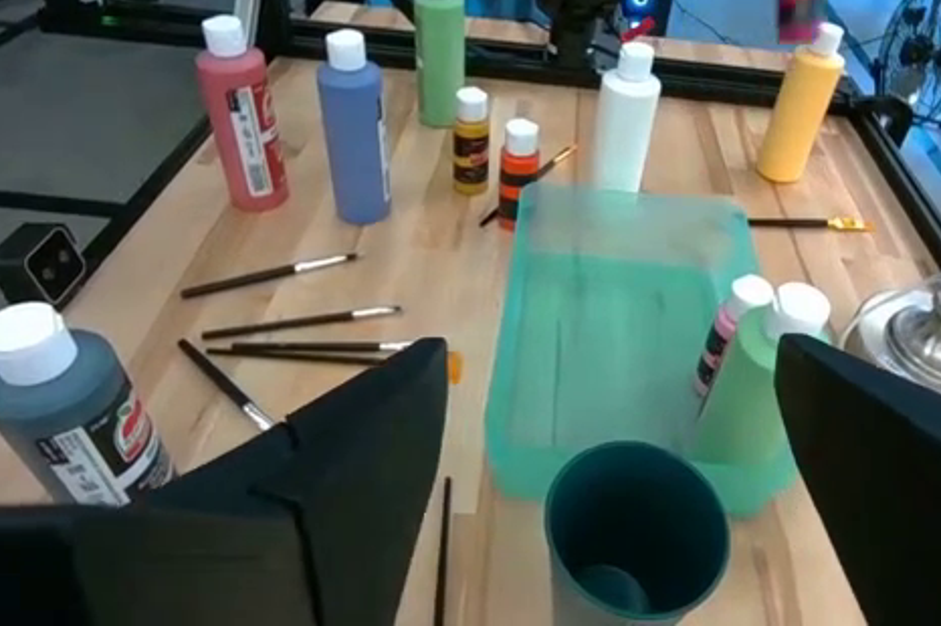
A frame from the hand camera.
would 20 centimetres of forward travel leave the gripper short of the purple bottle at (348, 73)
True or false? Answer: true
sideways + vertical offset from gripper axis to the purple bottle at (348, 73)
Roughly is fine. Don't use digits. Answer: left by eighteen centimetres, up by one centimetre
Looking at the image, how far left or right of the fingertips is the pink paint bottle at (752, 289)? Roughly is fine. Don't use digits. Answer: right by eleven centimetres
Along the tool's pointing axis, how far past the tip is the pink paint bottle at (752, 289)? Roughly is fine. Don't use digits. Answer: twenty-nine centimetres
